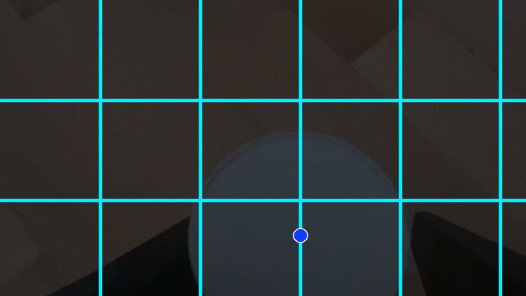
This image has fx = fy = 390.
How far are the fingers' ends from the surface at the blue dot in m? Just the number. 0.030
